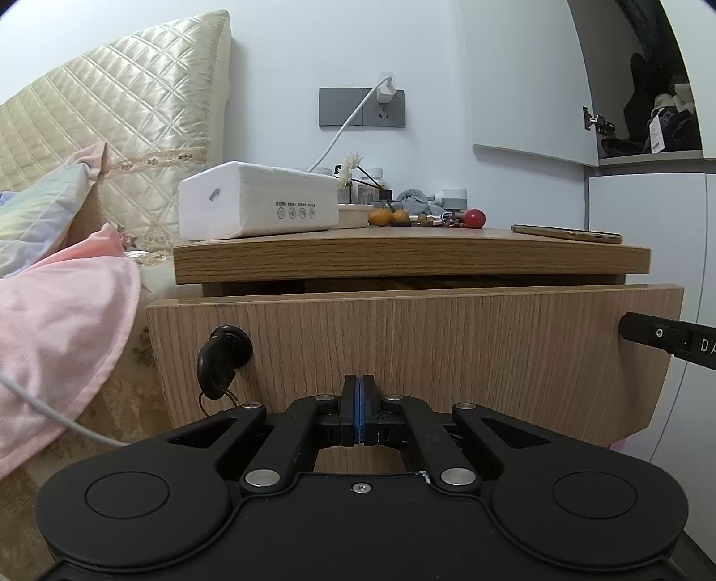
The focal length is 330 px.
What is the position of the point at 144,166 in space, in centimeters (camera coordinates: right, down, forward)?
(-36.9, -22.2, 44.0)

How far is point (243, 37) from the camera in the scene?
1.694ft

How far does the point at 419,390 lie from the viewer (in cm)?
16.5

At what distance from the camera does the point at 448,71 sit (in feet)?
1.91

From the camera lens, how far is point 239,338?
5.78 inches

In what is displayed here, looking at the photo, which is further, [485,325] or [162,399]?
[162,399]

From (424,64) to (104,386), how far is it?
75.6 cm

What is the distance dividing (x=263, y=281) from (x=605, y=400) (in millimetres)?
252

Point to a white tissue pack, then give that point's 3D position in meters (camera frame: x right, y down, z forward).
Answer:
(257, 206), at (-0.079, -0.070, 0.235)

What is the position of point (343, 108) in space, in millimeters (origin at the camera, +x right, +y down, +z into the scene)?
(-42, -376, 584)

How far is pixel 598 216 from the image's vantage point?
0.64 meters

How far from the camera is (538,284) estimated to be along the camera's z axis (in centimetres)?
22.7

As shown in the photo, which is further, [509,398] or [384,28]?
[384,28]

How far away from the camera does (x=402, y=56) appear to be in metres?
0.56

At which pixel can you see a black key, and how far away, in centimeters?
[219, 362], 13.1 centimeters

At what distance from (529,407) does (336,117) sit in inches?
23.97

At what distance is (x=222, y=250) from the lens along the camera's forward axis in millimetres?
192

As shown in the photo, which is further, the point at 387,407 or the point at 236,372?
the point at 236,372

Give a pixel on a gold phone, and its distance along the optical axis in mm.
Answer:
(566, 233), 239 mm

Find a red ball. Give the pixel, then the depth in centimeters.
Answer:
(475, 218), 45.4 centimeters

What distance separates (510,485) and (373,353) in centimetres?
10.8

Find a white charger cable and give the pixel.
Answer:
[341,130]

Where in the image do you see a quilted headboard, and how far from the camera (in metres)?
(134, 103), 0.414 metres
